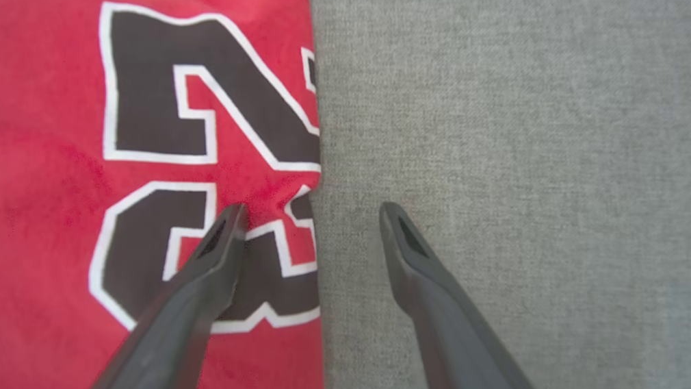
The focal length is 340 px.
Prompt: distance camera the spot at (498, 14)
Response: 11.3 centimetres, roughly.

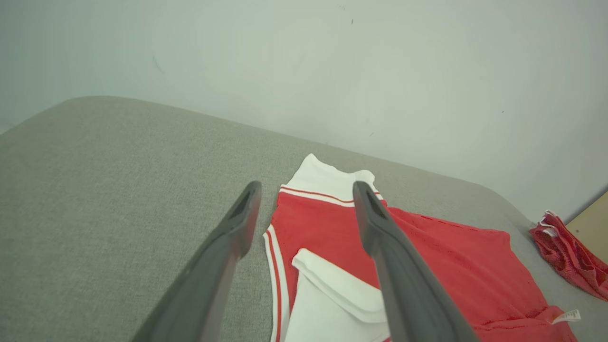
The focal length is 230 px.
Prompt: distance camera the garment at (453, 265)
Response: 29.3 centimetres, roughly.

